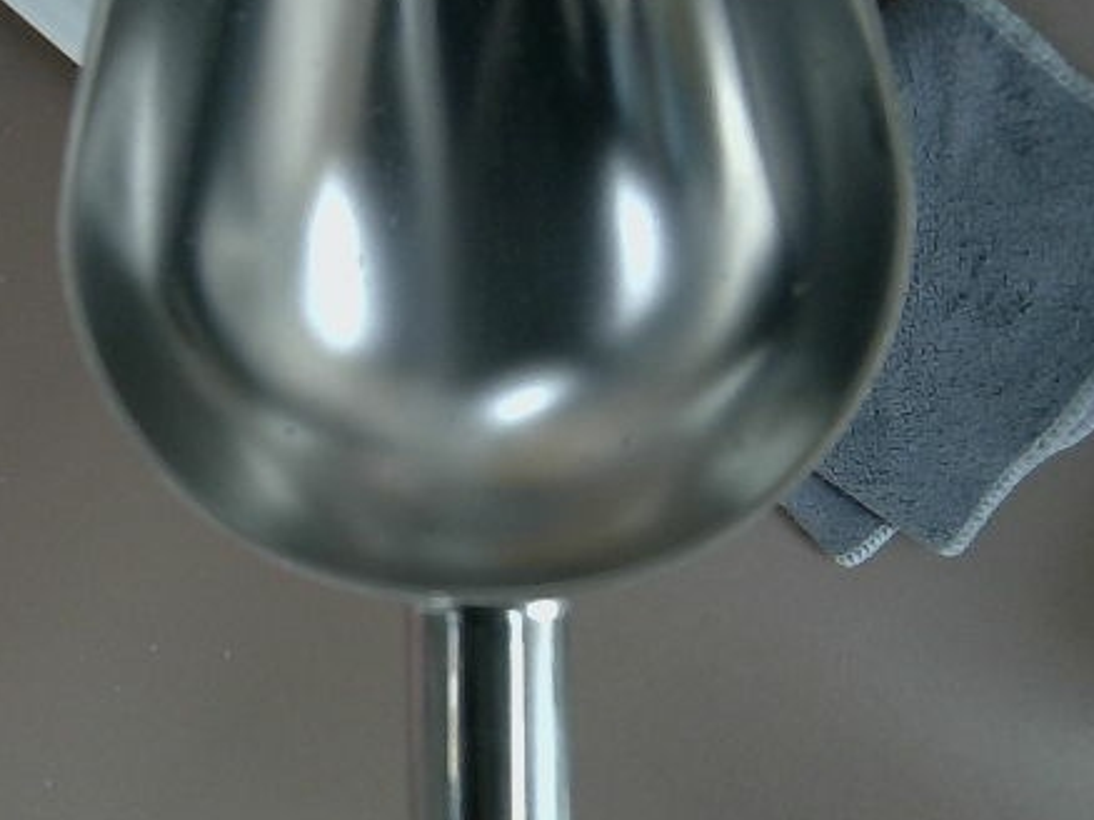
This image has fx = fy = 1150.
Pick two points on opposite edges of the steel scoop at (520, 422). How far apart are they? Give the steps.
True size ≈ 10.4 cm
Endpoints: (136, 422), (840, 422)
Size in pixels = 840 − 136 = 704 px
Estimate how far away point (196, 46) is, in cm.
15.4
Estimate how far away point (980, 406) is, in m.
0.333
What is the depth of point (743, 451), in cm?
15.5
